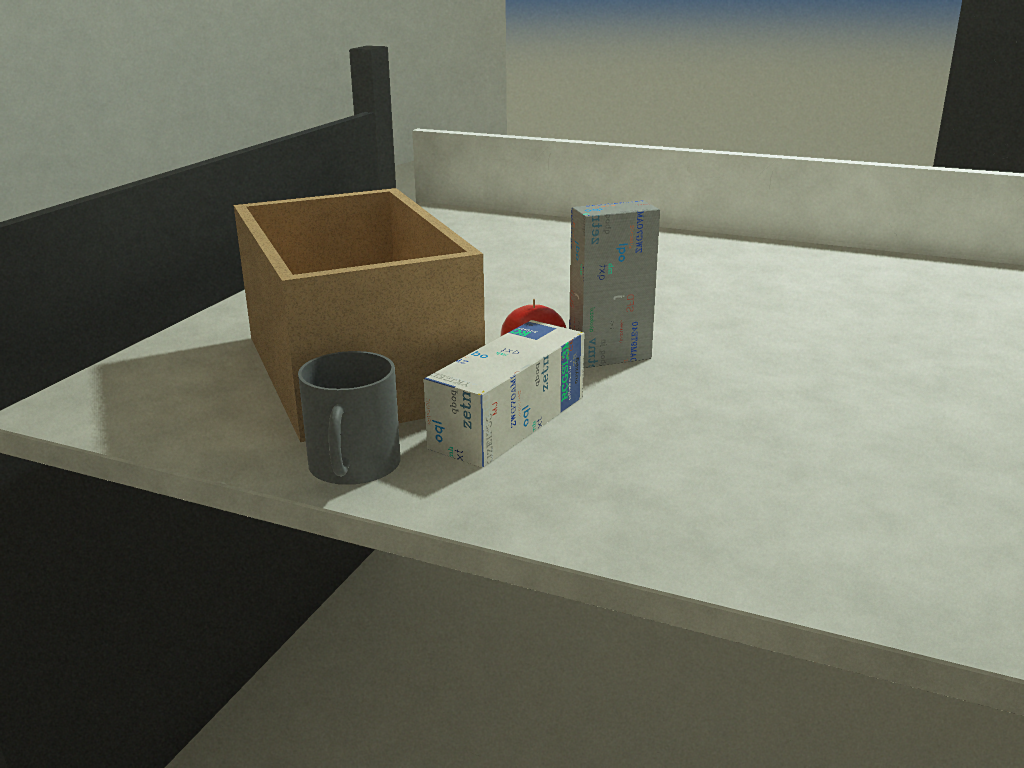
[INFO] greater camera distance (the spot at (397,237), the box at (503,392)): The spot at (397,237)
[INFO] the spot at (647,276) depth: 110 cm
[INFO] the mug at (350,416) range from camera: 86 cm
